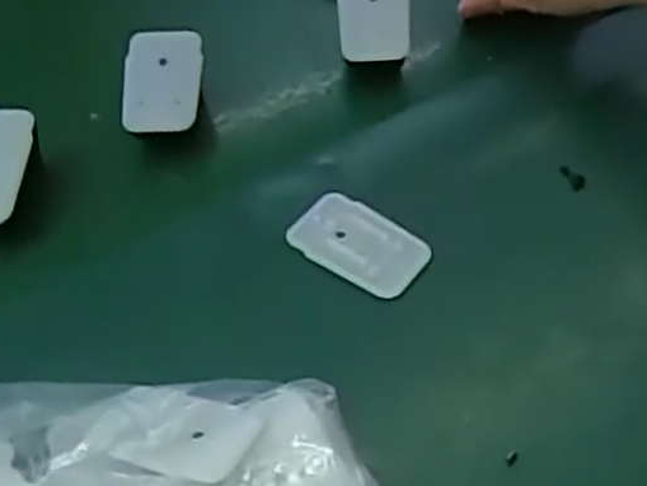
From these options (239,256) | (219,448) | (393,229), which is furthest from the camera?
(239,256)

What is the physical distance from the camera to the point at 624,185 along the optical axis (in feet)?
1.55

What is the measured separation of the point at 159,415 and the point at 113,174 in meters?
0.17

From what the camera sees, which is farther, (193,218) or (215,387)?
(193,218)

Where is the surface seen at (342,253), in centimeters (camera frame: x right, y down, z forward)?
(1.0, 0.5, 43.6)

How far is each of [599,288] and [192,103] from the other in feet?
0.84

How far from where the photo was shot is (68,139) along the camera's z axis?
492 millimetres

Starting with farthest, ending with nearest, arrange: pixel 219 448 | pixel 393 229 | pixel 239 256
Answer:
pixel 239 256 > pixel 393 229 > pixel 219 448

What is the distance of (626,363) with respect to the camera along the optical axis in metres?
0.51

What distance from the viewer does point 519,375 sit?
53.4 cm

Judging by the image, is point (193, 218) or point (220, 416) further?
point (193, 218)

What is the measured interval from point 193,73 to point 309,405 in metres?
0.21

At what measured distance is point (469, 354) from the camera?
52.9cm

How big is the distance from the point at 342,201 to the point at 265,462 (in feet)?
0.52

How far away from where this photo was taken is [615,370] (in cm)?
52.0

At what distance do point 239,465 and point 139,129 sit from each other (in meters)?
0.22

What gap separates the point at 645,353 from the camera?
1.675ft

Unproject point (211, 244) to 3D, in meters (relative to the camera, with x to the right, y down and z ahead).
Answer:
(-0.065, 0.001, 0.504)

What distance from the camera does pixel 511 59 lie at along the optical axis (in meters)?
0.55

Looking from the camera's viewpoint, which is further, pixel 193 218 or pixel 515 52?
pixel 515 52

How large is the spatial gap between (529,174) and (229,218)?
17.3cm

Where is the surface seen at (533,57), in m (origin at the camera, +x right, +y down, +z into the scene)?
(0.132, -0.116, 0.537)

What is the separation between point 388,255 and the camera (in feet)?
1.46
